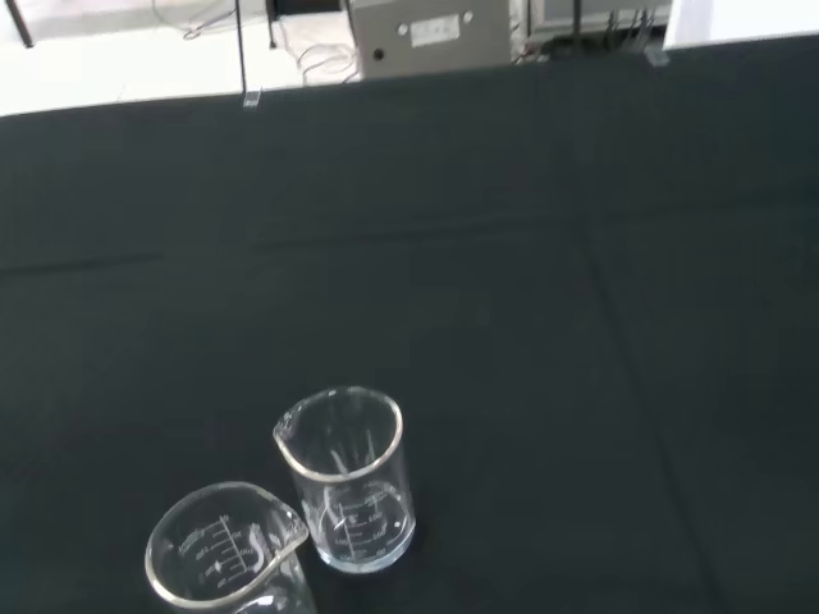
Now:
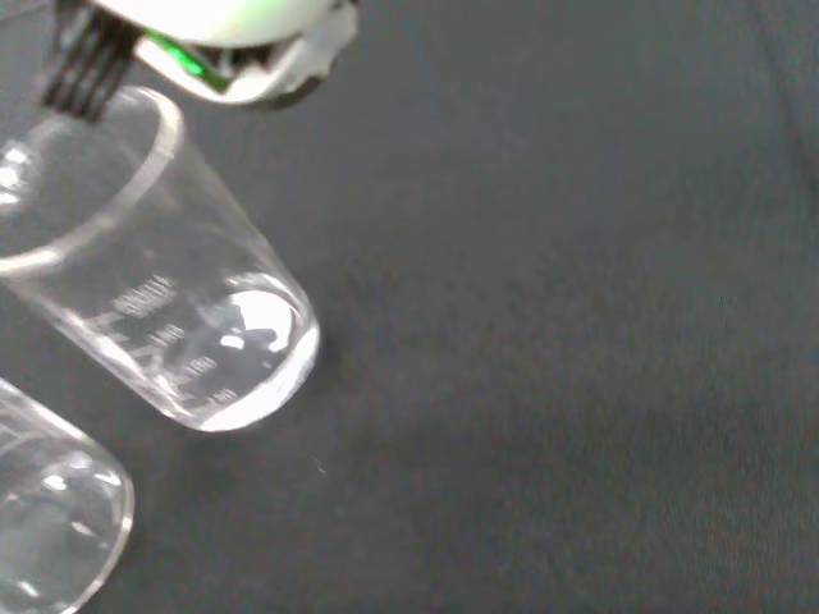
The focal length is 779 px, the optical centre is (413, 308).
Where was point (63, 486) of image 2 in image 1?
[269, 603]
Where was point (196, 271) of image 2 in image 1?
[392, 487]
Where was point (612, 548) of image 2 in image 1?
out of view
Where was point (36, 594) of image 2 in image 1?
out of view
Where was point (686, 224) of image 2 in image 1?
[603, 480]
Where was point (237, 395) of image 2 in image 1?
[383, 554]
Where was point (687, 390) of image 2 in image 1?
[612, 565]
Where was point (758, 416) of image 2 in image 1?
[644, 578]
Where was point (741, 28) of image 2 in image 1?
[620, 375]
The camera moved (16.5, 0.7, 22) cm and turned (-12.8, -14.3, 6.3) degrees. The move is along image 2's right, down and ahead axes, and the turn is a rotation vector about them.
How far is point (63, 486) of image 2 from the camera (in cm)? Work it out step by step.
Match in image 1: (269, 603)
Lens distortion: small
Corrected for the turn = (269, 603) rotated by (12.8, 14.3, -6.3) degrees = (490, 417)
Shift in x = 490 - 63 = 427 px
Pixels from centre = 490 - 413 = 77 px
Depth = (focal length * move right - pixels from centre * move ahead) / shift = (779 * 16.5 - 77 * 22) / 427 = (12853.5 - 1694) / 427 = 11159.5 / 427 = 26.1 cm
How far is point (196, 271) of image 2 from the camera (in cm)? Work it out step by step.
Match in image 1: (392, 487)
Lens distortion: small
Corrected for the turn = (392, 487) rotated by (12.8, 14.3, -6.3) degrees = (598, 302)
Shift in x = 598 - 196 = 402 px
Pixels from centre = 598 - 413 = 185 px
Depth = (focal length * move right - pixels from centre * move ahead) / shift = (779 * 16.5 - 185 * 22) / 402 = (12853.5 - 4070) / 402 = 8783.5 / 402 = 21.8 cm
